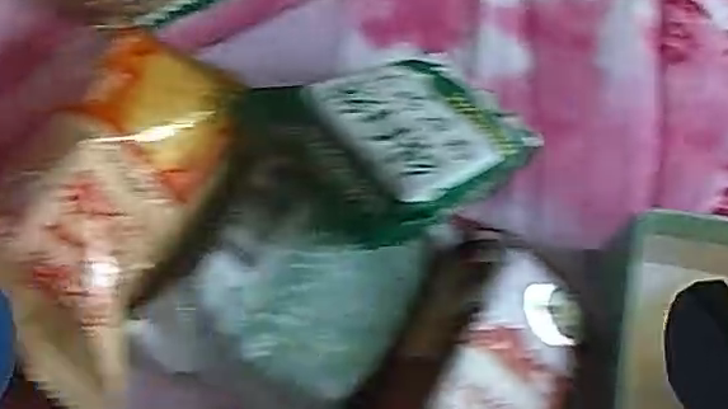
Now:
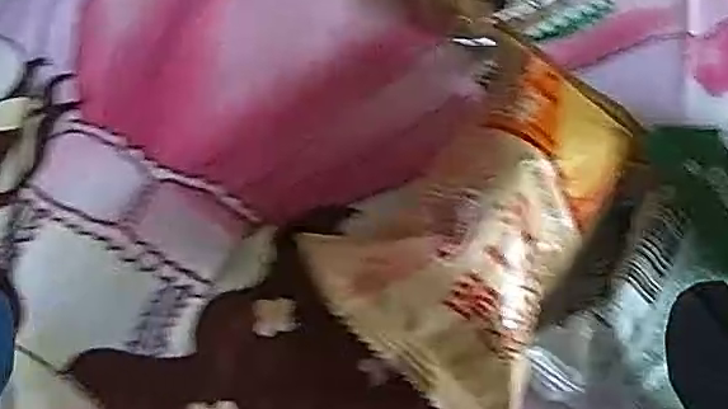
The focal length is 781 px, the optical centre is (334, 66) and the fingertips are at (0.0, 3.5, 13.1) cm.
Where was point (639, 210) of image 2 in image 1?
[244, 176]
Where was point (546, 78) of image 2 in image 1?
[133, 54]
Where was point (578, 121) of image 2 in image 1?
[160, 93]
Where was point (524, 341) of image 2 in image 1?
[109, 314]
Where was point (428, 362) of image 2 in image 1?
[28, 339]
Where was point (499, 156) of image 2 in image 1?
[57, 138]
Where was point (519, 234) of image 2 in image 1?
[87, 211]
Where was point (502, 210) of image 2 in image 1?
[59, 189]
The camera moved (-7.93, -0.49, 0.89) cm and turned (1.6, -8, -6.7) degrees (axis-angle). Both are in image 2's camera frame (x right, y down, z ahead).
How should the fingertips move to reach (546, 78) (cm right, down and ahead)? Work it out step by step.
In image 1: (133, 54)
Lens distortion: small
With the camera's turn undone = (133, 54) rotated by (-1.6, 8, 6.7) degrees = (247, 59)
Disparity in x = 247 - 546 = -299 px
Pixels from centre = 247 - 334 = -87 px
Depth = (focal length × move right - pixels from centre × move ahead) / disparity = (781 × (-7.93) - (-87) × 0.89) / (-299) = (-6193.33 - (-77.43)) / (-299) = -6115.9 / (-299) = 20.5 cm
Right of the camera ≈ 5.7 cm
Down from the camera ≈ 0.3 cm
Offset = (right, down, depth) - fingertips = (5.7, 0.3, 20.5) - (0.0, 3.5, 13.1) = (5.7, -3.2, 7.4) cm
Would the fingertips close on that exact spot? no
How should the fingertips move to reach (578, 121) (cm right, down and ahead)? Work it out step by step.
In image 1: (160, 93)
Lens distortion: small
With the camera's turn undone = (160, 93) rotated by (-1.6, 8, 6.7) degrees = (268, 100)
Disparity in x = 268 - 578 = -310 px
Pixels from centre = 268 - 334 = -66 px
Depth = (focal length × move right - pixels from centre × move ahead) / disparity = (781 × (-7.93) - (-66) × 0.89) / (-310) = (-6193.33 - (-58.74)) / (-310) = -6134.59 / (-310) = 19.8 cm
Right of the camera ≈ 6.4 cm
Down from the camera ≈ 1.4 cm
Offset = (right, down, depth) - fingertips = (6.4, 1.4, 19.8) - (0.0, 3.5, 13.1) = (6.4, -2.1, 6.7) cm
Would the fingertips close on that exact spot? no
